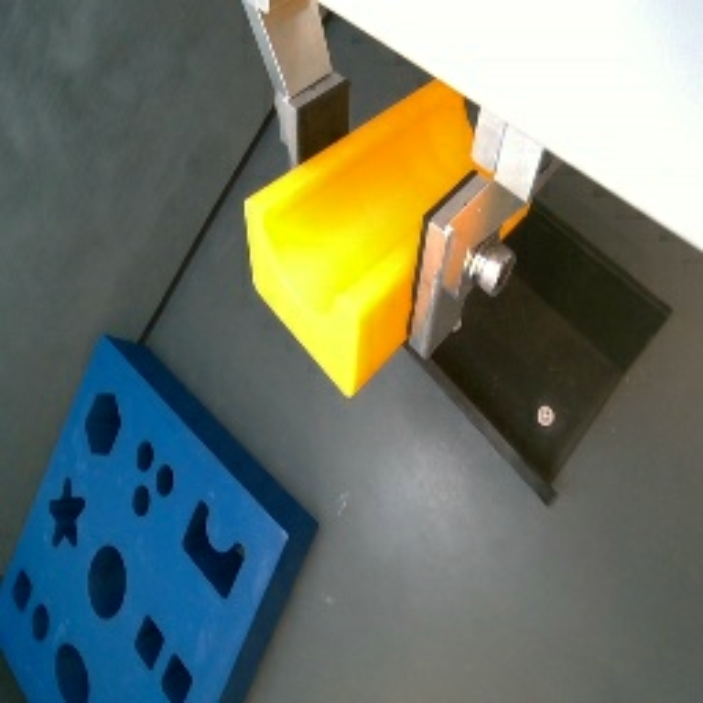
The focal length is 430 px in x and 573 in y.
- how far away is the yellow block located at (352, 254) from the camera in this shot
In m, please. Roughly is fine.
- Estimated at 0.14 m.
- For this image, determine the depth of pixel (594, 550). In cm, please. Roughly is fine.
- It's roughly 27 cm from the lens.
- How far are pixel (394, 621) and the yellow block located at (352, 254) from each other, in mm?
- I'd say 240 mm.
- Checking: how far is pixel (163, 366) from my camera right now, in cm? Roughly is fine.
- 41 cm.
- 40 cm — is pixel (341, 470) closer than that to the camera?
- yes
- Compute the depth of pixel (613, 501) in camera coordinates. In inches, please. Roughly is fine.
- Its depth is about 10 in.
